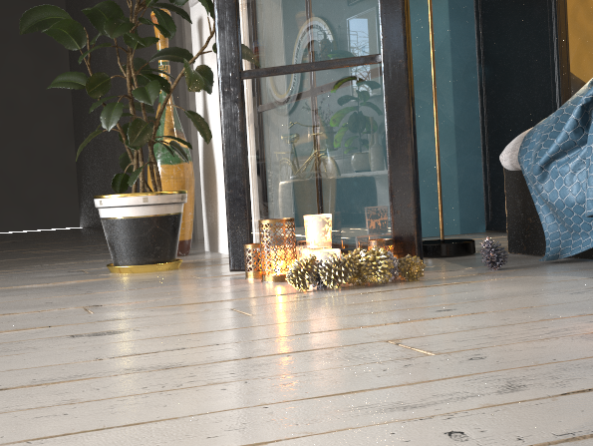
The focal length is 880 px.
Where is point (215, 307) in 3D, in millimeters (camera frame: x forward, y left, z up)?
(2137, 197, -206)

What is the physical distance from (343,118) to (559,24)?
1553 mm

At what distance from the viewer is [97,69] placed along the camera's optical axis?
26.2ft

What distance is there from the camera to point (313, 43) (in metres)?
2.80

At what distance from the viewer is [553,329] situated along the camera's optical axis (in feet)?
5.16

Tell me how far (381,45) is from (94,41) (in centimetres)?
126

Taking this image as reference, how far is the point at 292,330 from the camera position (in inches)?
67.2

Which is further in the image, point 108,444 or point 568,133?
point 568,133

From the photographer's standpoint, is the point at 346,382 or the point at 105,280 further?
the point at 105,280

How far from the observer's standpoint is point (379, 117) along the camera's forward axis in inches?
108

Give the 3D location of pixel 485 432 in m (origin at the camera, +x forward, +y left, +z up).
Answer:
(0.96, -0.20, -0.23)

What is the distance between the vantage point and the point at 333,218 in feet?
9.22

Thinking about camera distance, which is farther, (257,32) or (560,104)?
(560,104)

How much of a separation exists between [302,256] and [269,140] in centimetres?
50

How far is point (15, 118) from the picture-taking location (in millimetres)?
9298

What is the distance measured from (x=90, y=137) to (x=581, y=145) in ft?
5.83

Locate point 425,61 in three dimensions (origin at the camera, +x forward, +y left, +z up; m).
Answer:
(4.31, -0.62, 0.78)

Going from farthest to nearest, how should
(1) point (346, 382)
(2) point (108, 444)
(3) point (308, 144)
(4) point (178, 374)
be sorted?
(3) point (308, 144) > (4) point (178, 374) > (1) point (346, 382) > (2) point (108, 444)

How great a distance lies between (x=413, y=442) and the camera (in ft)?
3.07

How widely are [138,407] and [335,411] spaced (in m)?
0.26

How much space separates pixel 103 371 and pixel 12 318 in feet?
2.67

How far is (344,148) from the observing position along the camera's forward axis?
2.79m

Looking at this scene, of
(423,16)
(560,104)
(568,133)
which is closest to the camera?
(568,133)
